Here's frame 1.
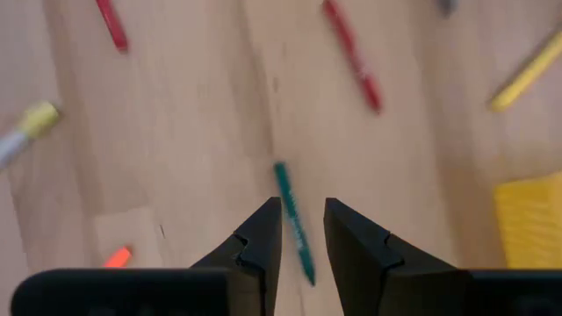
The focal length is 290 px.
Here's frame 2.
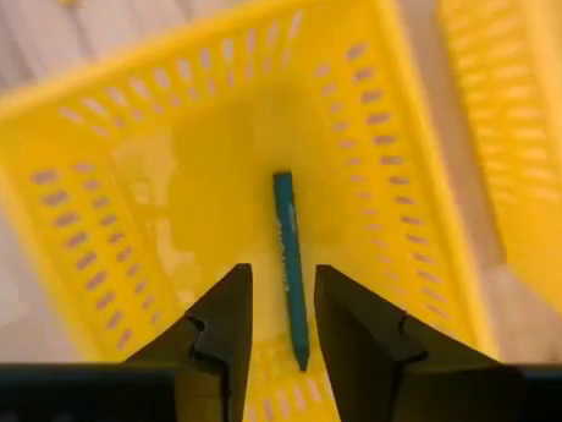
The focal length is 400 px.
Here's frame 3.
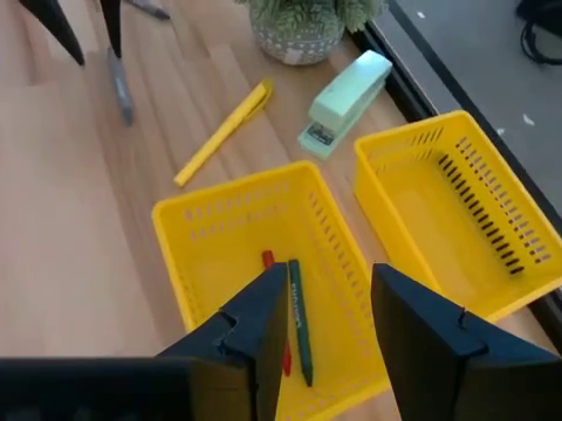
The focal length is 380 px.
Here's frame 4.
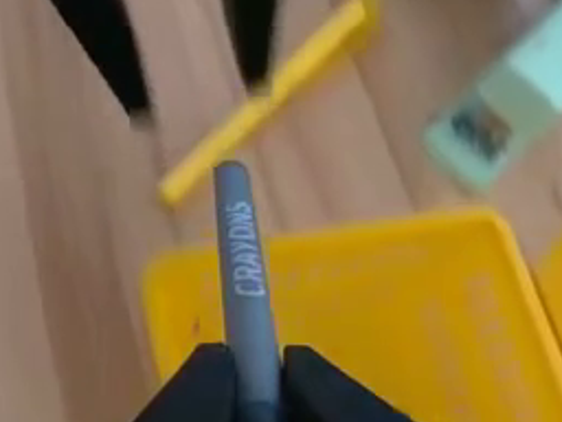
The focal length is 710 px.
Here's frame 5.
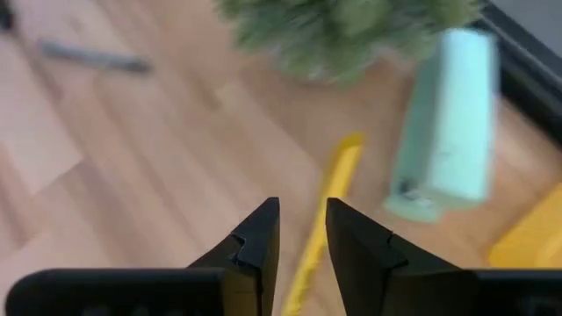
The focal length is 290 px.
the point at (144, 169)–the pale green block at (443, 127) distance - 17.9 cm
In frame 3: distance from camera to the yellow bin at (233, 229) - 29.0 cm
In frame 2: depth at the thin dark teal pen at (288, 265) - 16.1 cm
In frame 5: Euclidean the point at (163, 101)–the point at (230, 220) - 9.6 cm
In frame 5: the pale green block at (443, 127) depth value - 14.0 cm
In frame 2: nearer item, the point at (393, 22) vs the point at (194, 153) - the point at (393, 22)
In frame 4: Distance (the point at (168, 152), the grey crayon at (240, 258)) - 15.9 cm
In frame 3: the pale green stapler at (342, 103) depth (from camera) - 30.2 cm
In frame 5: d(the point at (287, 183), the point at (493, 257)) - 12.8 cm
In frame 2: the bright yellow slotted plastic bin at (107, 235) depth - 13.5 cm
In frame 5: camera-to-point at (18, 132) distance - 19.8 cm
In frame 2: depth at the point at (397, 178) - 13.3 cm
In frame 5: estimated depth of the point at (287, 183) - 18.4 cm
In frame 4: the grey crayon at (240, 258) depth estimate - 11.5 cm
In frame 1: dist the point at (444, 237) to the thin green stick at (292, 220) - 10.6 cm
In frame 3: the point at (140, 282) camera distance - 27.2 cm
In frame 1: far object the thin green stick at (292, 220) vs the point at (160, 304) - the thin green stick at (292, 220)
